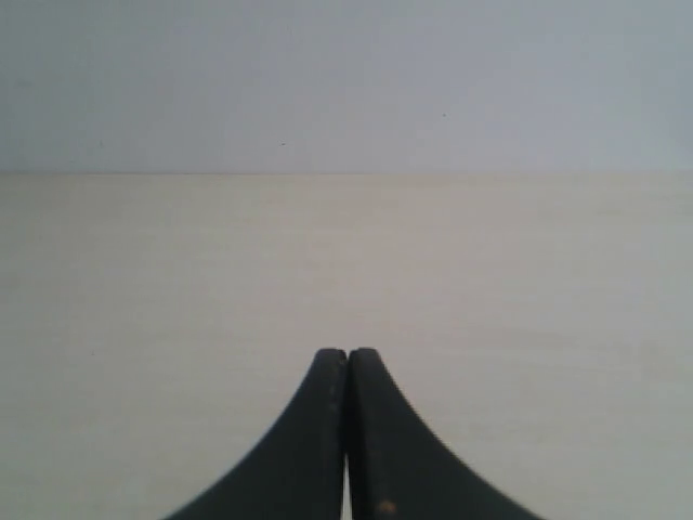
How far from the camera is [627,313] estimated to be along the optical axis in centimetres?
44.4

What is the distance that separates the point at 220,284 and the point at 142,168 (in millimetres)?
322

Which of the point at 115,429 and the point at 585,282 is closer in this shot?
the point at 115,429

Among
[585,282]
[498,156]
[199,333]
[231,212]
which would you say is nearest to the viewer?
[199,333]

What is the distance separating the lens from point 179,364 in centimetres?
40.7

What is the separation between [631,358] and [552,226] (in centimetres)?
20.4

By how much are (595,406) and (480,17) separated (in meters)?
0.435

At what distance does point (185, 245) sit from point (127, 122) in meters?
0.243

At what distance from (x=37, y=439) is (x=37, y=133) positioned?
0.509 meters

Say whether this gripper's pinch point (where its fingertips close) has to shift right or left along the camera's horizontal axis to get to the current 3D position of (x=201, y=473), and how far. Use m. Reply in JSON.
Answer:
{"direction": "left", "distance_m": 0.088}

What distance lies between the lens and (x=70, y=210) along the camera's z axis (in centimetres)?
64.3

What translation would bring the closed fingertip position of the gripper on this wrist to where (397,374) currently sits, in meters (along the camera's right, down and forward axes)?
(0.037, 0.064, 0.269)

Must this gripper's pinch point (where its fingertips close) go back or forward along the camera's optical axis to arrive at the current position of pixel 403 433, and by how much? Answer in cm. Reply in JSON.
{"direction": "back", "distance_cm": 3.8}

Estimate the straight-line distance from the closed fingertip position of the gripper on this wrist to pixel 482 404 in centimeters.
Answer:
27.1

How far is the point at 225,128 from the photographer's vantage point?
27.43 inches

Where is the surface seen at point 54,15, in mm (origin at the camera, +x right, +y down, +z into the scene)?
(-346, -267, 642)

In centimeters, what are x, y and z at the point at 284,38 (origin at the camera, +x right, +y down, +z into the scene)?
(-7.2, -23.7, 63.1)

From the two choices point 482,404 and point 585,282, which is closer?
point 482,404

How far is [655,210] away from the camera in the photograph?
1.976 feet

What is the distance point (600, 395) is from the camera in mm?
368

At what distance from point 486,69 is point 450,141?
3.73 inches

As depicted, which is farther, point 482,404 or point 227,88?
point 227,88

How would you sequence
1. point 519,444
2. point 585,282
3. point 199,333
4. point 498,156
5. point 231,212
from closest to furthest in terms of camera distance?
point 519,444
point 199,333
point 585,282
point 231,212
point 498,156

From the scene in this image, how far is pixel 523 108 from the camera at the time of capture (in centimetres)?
65.3

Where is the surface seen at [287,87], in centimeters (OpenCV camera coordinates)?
(-7.1, -18.9, 66.1)

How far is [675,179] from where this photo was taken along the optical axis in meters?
0.674

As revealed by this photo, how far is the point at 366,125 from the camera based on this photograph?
2.226 feet
